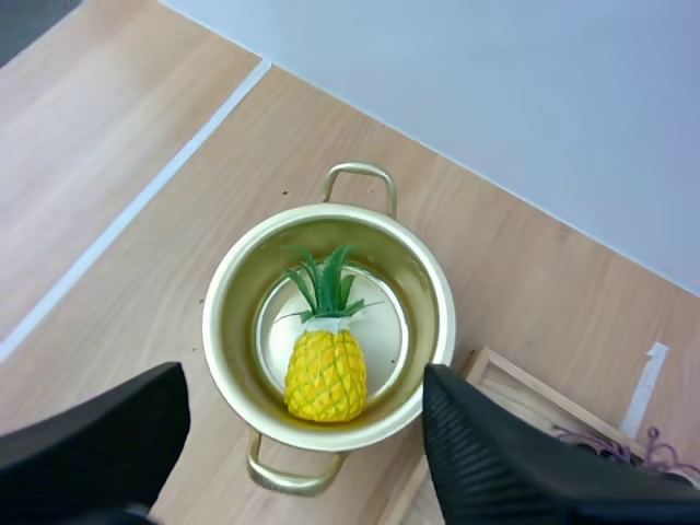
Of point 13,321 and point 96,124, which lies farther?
point 96,124

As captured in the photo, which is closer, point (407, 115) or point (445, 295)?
point (445, 295)

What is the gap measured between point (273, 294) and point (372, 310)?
0.081 m

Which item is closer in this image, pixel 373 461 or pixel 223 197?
pixel 373 461

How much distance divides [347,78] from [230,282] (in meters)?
0.227

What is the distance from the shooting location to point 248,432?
318 mm

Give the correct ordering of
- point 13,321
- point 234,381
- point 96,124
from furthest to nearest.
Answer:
point 96,124, point 13,321, point 234,381

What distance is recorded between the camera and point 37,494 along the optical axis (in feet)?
0.209

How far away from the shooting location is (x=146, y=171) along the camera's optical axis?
1.288ft

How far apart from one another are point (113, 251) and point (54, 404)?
0.422ft

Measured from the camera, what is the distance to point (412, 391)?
0.269m

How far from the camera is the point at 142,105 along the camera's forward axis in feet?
1.371

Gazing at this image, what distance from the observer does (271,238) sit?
30.2 centimetres

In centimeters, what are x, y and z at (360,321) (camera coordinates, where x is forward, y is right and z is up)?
(34.5, 0.6, -4.4)

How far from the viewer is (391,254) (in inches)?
12.63

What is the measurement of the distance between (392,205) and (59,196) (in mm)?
305

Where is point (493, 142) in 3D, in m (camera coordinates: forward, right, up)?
(0.353, 0.118, 0.104)

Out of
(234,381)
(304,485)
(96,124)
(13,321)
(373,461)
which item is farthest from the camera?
(96,124)

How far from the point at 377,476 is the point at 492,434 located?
26.7cm

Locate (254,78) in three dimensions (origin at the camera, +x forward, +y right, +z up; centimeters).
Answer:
(43.2, -10.1, 19.4)

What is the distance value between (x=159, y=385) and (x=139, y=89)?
16.55 inches

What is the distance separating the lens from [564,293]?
1.187ft

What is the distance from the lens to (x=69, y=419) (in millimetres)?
78
